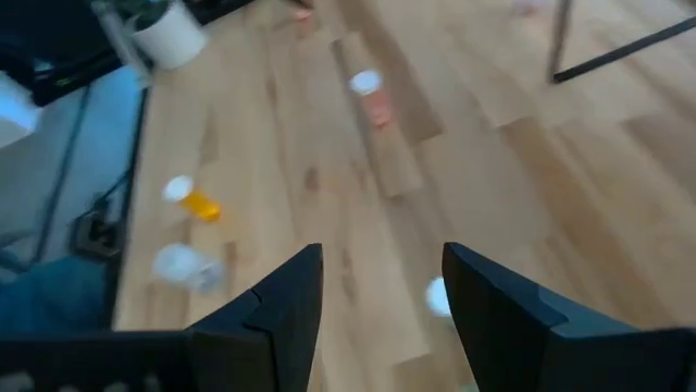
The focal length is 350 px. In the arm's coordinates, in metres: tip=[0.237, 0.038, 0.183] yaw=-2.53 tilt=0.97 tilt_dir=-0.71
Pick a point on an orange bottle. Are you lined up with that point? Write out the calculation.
Orange bottle: at (191, 200)
Going straight down, the gripper lands at: (456, 352)
Error right in the image ≈ -0.242 m
Error up in the image ≈ 0.150 m
Image right, in the arm's axes = (cos(yaw), sin(yaw)) = (cos(-2.53), sin(-2.53)) = (-0.819, -0.574)
Image up, in the arm's axes = (-sin(yaw), cos(yaw)) = (0.574, -0.819)
Move = error right × image right + error up × image up = -0.242 × (-0.819, -0.574) + 0.150 × (0.574, -0.819) = (0.284, 0.016) m
New position = tip + move = (0.237, 0.038) + (0.284, 0.016) = (0.521, 0.054) m
Length of the move = √(0.284² + 0.016²) = 0.284 m
Lined up (within 0.02 m)? 0.284 ≥ 0.02, so no
